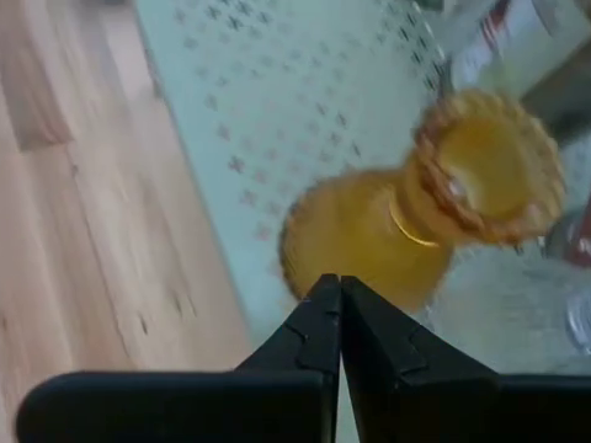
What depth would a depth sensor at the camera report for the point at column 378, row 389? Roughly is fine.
Close to 7 centimetres.

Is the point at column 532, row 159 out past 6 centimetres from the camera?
yes

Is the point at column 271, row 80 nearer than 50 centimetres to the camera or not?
yes

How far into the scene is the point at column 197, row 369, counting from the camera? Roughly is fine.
Roughly 30 centimetres from the viewpoint.

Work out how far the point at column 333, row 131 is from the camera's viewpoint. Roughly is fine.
I'd estimate 19 centimetres.

